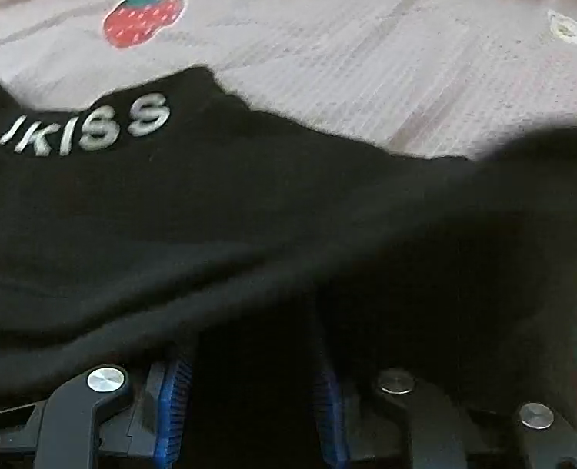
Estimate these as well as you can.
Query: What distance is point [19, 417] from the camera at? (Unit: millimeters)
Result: 71
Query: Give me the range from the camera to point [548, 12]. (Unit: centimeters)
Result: 24.3
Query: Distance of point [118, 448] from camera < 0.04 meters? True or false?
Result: false
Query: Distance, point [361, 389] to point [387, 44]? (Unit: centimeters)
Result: 20.2
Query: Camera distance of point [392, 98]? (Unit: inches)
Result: 8.4
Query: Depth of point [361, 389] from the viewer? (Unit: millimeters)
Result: 84
